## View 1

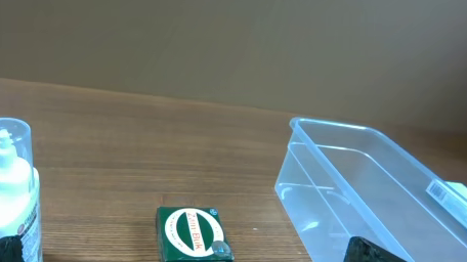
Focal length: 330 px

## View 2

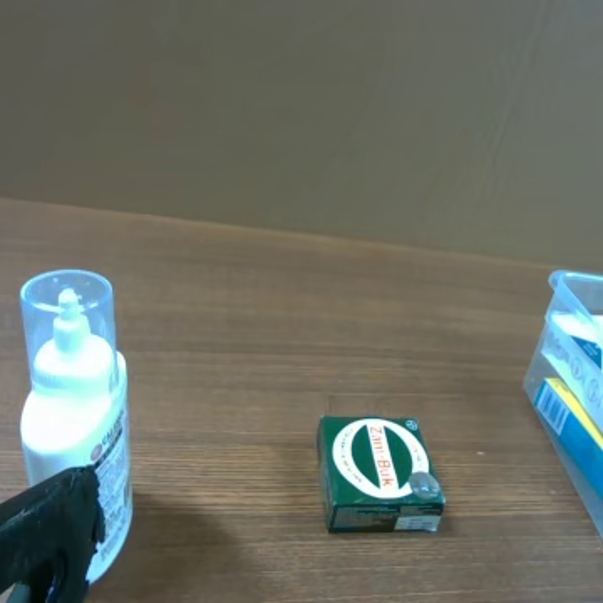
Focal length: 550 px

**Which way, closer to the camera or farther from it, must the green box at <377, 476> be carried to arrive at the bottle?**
closer

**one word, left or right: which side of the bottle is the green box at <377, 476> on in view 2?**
right

